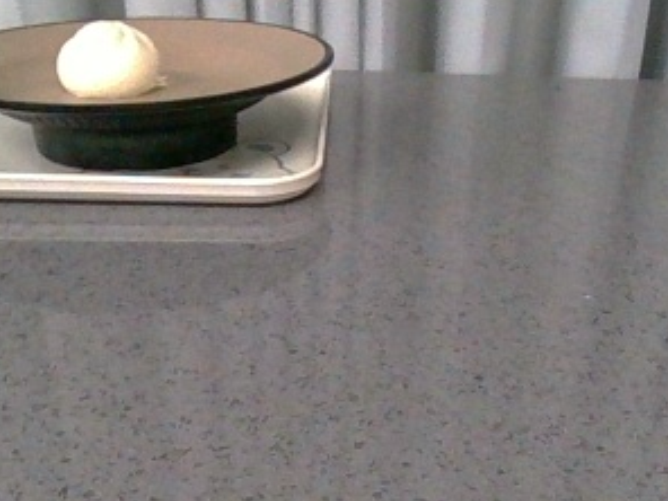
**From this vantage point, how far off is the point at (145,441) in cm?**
approximately 26.4 cm

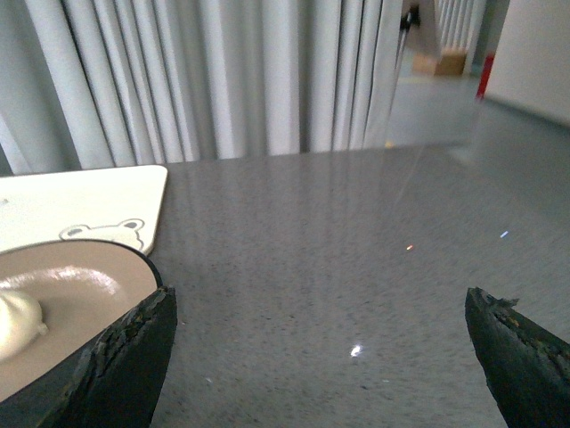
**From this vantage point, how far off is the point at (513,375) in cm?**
approximately 8.1 cm

